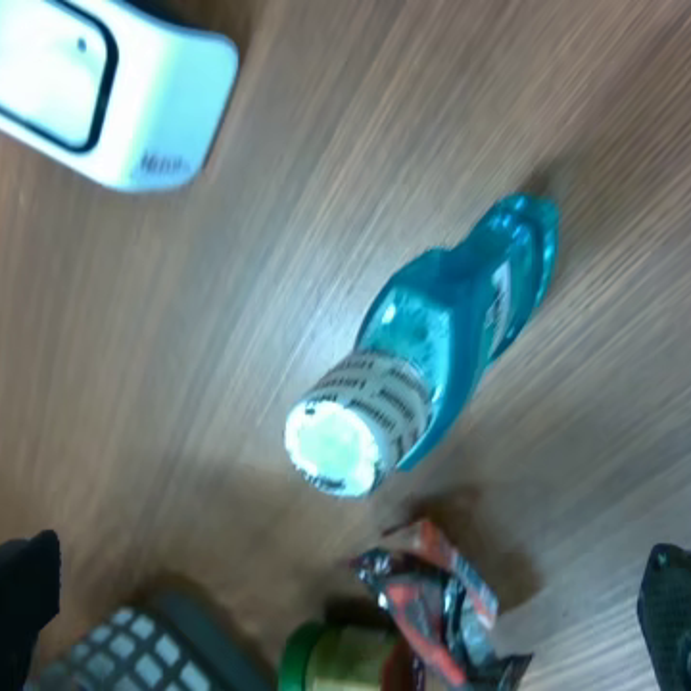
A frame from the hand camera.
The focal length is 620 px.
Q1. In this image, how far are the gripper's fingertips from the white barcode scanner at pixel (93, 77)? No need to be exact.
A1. It measures 11 inches.

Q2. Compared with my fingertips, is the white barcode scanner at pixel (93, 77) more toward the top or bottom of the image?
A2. The white barcode scanner at pixel (93, 77) is closer to the top edge than the fingertips.

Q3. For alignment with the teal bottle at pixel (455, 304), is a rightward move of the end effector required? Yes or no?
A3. yes

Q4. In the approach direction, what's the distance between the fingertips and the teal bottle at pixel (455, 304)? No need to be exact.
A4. 4 inches forward.

